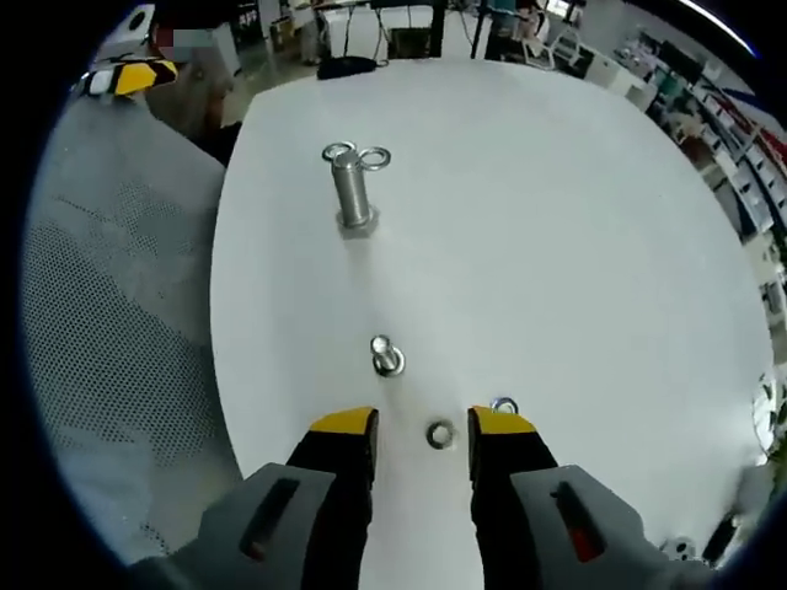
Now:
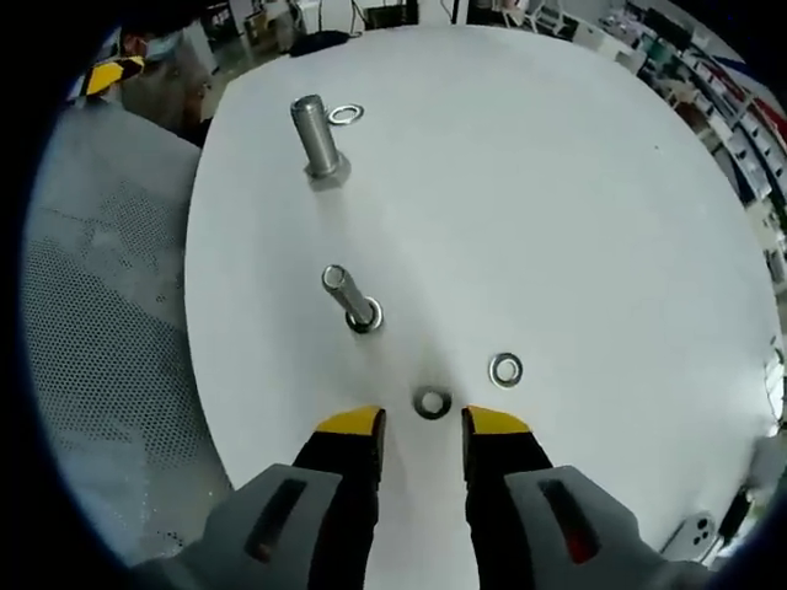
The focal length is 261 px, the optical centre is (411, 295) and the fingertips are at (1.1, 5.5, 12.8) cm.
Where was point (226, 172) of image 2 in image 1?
[253, 201]
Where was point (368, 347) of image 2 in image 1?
[389, 388]
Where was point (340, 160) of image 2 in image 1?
[370, 213]
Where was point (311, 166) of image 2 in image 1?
[343, 216]
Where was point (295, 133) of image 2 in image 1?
[331, 183]
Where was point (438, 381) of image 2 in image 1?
[447, 416]
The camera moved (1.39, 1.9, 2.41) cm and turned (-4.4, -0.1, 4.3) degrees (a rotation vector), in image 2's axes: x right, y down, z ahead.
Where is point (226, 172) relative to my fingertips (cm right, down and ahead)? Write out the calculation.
In image 1: (253, 201)
Lens distortion: too large to triangulate
Estimated depth ~ 18.6 cm
Right of the camera ~ -18.0 cm
Down from the camera ~ -12.0 cm
From the fingertips = (right, down, depth) - fingertips = (-18.0, -12.0, 18.6) - (1.1, 5.5, 12.8) = (-19.1, -17.5, 5.8) cm
Would closing now pinch that exact spot? no
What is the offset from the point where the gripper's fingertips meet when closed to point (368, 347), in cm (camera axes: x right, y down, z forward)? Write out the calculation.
In image 1: (389, 388)
Lens distortion: small
Corrected for the turn = (389, 388) rotated by (4.4, 0.1, -4.3) degrees = (396, 367)
Shift in x = 396 - 368 = 28 px
Pixels from centre = 396 - 411 = -15 px
Depth = (focal length * move right - pixels from centre * move ahead) / shift = (261 * 1.39 - (-15) * 2.41) / 28 = (362.79 - (-36.15)) / 28 = 398.94 / 28 = 14.2 cm
Right of the camera = (x - centre x) * depth / focal length = (368 - 411) * 14.2 / 261 = -2.3 cm
Down from the camera = (y - centre y) * depth / focal length = (347 - 295) * 14.2 / 261 = 2.8 cm
From the fingertips = (right, down, depth) - fingertips = (-2.3, 2.8, 14.2) - (1.1, 5.5, 12.8) = (-3.4, -2.7, 1.4) cm
Would closing now pinch that exact spot? no
